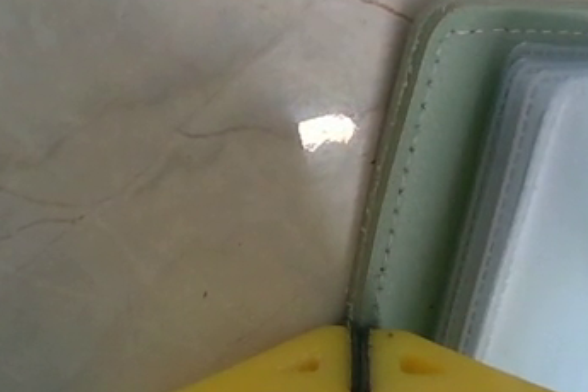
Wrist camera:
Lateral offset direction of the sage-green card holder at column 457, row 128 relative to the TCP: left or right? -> Going by the photo, right.
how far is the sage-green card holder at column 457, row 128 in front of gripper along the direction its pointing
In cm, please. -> Roughly 0.8cm.
